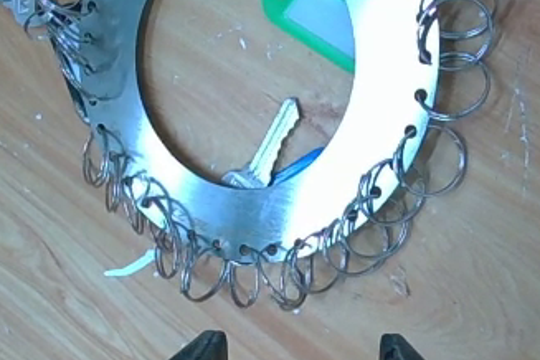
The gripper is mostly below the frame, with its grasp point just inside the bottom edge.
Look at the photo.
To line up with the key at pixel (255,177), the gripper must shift left.
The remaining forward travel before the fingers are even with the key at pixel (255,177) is 9.4 centimeters.
